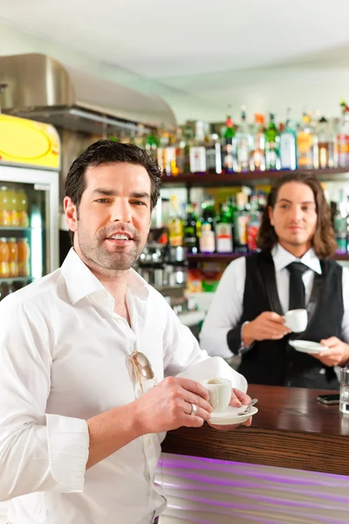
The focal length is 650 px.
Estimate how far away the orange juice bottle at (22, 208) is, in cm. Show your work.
Edge pixels: (22, 189), (24, 227)
Physical size ≈ 23.7 cm
Size in pixels = sqrt((24 - 22)^2 + (227 - 189)^2) = 38 px
Depth = focal length * physical size / size in pixels = 650 * 23.7 / 38 = 405.4 cm
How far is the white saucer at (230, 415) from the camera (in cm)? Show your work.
Edge pixels: (210, 415), (257, 412)
Physical size ≈ 11.2 cm
Size in pixels = sqrt((257 - 210)^2 + (415 - 412)^2) = 47 px
Depth = focal length * physical size / size in pixels = 650 * 11.2 / 47 = 154.9 cm
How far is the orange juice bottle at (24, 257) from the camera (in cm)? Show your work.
Edge pixels: (22, 238), (24, 276)
Physical size ≈ 24.1 cm
Size in pixels = sqrt((24 - 22)^2 + (276 - 238)^2) = 38 px
Depth = focal length * physical size / size in pixels = 650 * 24.1 / 38 = 412.2 cm
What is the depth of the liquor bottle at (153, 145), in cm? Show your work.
Edge pixels: (151, 131), (157, 163)
Physical size ≈ 26.0 cm
Size in pixels = sqrt((157 - 151)^2 + (163 - 131)^2) = 33 px
Depth = focal length * physical size / size in pixels = 650 * 26.0 / 33 = 512.1 cm
